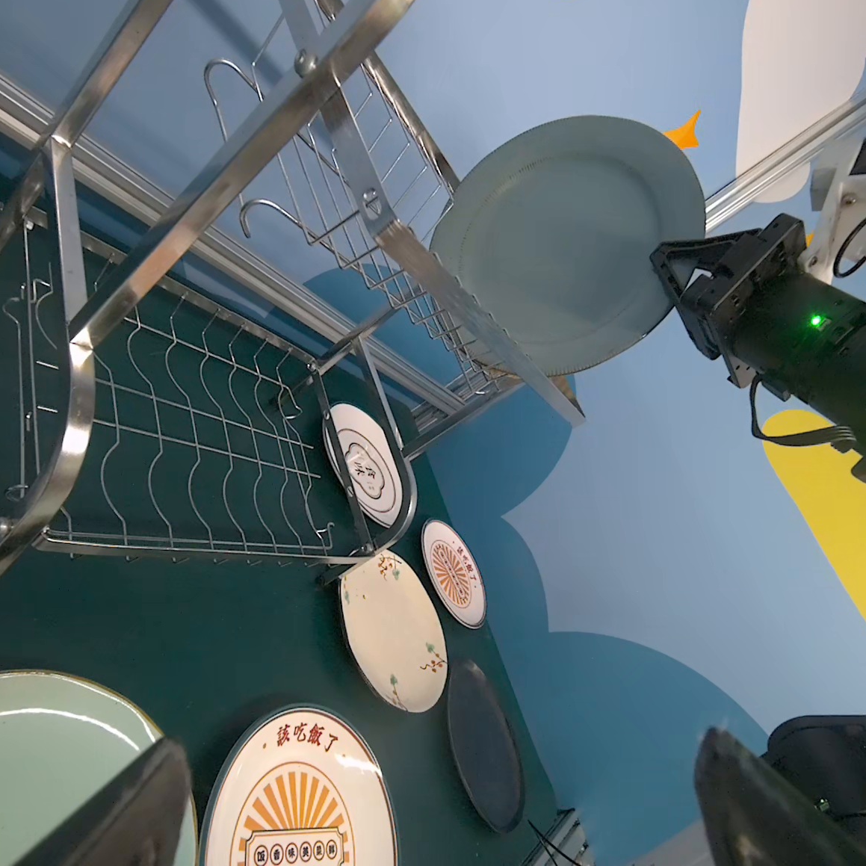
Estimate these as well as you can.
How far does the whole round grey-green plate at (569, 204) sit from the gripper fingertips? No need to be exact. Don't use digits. thirty-eight centimetres
